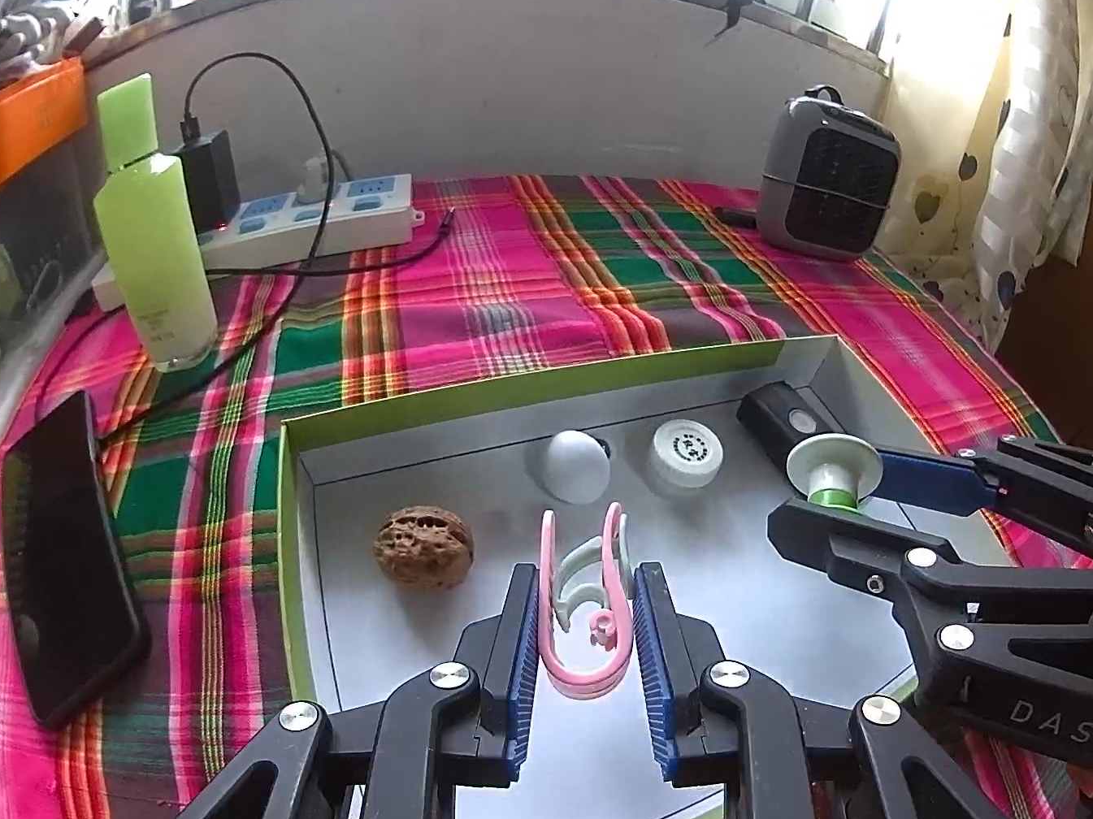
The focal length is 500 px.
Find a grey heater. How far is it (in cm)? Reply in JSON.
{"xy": [825, 180], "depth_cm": 31.1}
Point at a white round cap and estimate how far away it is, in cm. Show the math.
Location: (685, 457)
Endpoints: (651, 443), (721, 463)
Span in the image = sqrt((721 - 651)**2 + (463 - 443)**2) = 73 px
Physical span ~ 2.7 cm
Distance from the camera = focal length * physical span / span in the image = 500 * 2.7 / 73 = 18.5 cm
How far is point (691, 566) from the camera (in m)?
0.168
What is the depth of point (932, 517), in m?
0.182
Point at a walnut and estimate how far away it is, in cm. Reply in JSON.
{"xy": [425, 550], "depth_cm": 13.3}
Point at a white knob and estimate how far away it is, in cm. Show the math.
Location: (578, 466)
Endpoints: (575, 431), (575, 504)
Span in the image = 504 - 431 = 73 px
Physical span ~ 2.5 cm
Distance from the camera = focal length * physical span / span in the image = 500 * 2.5 / 73 = 17.1 cm
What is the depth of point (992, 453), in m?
0.127
